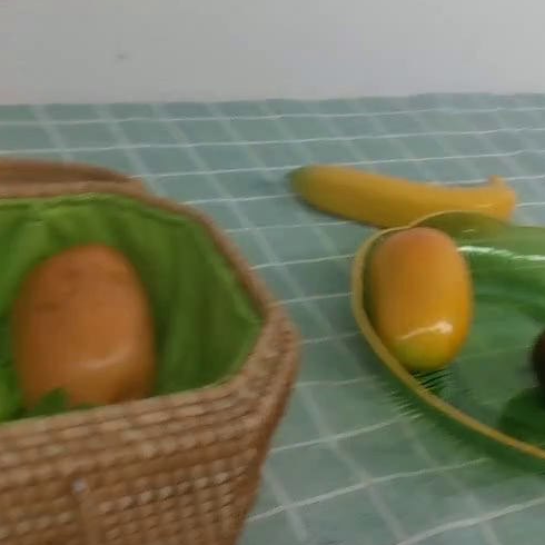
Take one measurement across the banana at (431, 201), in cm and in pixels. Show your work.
Physical size ~ 16.5 cm
Edges: (295, 192), (513, 207)
Apparent size = sqrt((513 - 295)**2 + (207 - 192)**2) = 219 px
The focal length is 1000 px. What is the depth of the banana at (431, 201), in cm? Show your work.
Depth = focal length * physical size / apparent size = 1000 * 16.5 / 219 = 75.3 cm
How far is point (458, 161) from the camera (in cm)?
91.2
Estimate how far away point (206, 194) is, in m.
0.753
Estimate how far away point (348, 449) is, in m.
0.562
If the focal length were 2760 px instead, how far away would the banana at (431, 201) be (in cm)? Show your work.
Depth = focal length * physical size / apparent size = 2760 * 16.5 / 219 = 207.9 cm
